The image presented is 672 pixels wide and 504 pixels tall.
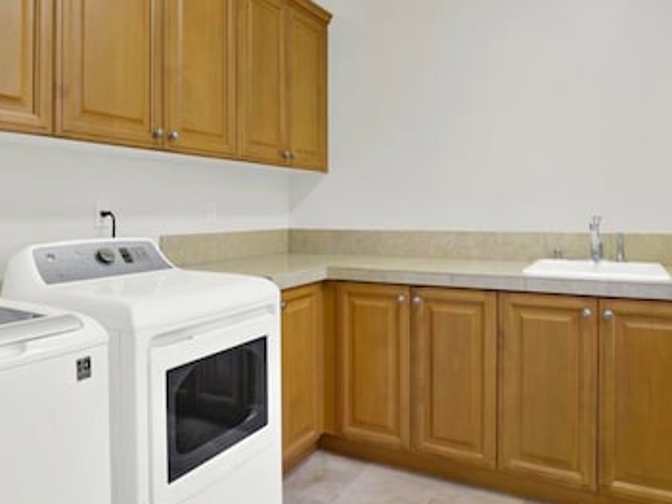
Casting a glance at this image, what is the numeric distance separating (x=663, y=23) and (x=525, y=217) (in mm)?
1073

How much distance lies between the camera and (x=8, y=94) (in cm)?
159

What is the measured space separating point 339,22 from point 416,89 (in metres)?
0.66

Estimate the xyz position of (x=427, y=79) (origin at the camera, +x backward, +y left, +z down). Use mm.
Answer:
(-2981, -510, -962)

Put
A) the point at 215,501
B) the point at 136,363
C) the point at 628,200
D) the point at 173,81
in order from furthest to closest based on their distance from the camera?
the point at 628,200
the point at 173,81
the point at 215,501
the point at 136,363

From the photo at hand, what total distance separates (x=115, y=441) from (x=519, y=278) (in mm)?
1567

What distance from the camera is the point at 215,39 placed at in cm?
234

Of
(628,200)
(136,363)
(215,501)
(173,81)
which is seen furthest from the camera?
(628,200)

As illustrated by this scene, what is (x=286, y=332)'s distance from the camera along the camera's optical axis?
238 cm

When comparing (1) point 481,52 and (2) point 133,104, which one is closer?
(2) point 133,104

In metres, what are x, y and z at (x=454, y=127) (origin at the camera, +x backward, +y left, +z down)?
(-2.93, -0.64, -0.68)

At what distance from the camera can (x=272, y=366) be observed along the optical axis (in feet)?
6.53

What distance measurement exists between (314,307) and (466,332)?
0.69 m

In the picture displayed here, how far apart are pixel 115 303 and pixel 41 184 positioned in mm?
835

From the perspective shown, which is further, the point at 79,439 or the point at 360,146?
the point at 360,146

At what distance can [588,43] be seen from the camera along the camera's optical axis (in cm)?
259

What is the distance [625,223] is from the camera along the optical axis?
101 inches

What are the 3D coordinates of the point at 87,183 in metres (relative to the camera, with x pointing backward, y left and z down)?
(-2.20, 1.00, -0.28)

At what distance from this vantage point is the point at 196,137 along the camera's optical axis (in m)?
2.27

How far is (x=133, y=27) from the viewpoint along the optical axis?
1952 millimetres

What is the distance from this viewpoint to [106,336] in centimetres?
136

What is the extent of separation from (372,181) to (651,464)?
1.89 m

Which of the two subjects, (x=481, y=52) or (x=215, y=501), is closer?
(x=215, y=501)
